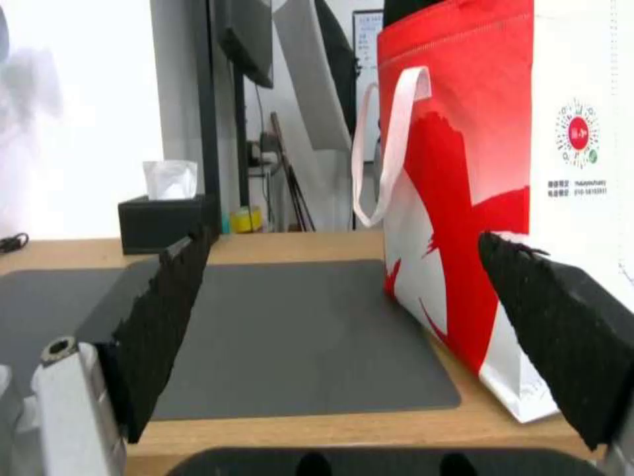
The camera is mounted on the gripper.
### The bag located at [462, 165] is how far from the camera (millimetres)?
It's about 291 mm away.

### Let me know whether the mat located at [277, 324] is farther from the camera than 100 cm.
no

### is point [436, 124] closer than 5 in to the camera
no

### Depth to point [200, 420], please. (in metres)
Looks like 0.30 m.

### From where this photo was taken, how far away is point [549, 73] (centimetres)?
Close to 26 cm.

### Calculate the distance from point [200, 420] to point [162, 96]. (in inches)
~31 in

